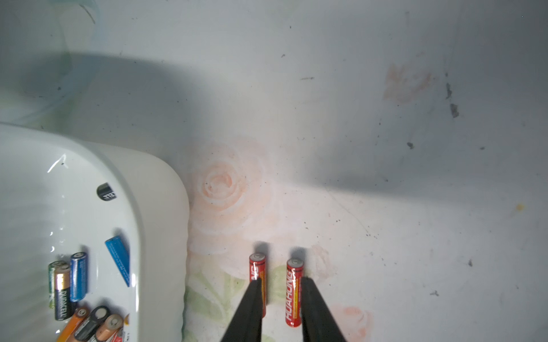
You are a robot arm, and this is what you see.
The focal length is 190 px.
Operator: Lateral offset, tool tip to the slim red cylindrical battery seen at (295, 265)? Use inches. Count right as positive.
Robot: 0.6
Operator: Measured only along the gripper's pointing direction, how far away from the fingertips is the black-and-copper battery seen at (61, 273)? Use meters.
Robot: 0.058
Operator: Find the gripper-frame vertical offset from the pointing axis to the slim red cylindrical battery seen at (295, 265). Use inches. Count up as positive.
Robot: -1.4
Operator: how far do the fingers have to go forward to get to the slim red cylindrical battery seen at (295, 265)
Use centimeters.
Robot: 4.0
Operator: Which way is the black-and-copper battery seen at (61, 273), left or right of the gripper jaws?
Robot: left
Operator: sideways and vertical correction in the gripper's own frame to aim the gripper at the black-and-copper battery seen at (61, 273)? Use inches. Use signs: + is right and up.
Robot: (-7.9, -2.7)
